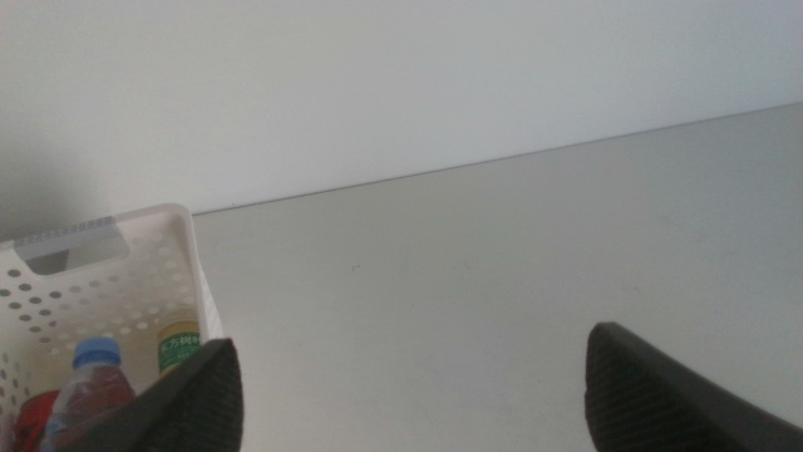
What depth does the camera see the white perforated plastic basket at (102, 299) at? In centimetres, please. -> 47.5
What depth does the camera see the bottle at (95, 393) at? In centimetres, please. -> 40.3
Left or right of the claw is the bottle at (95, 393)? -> left
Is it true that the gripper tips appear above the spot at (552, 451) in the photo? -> yes
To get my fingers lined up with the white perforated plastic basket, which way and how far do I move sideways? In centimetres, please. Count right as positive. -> -25.2
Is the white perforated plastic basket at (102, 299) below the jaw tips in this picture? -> no
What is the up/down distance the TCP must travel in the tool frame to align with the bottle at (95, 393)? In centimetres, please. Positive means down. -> 18.2
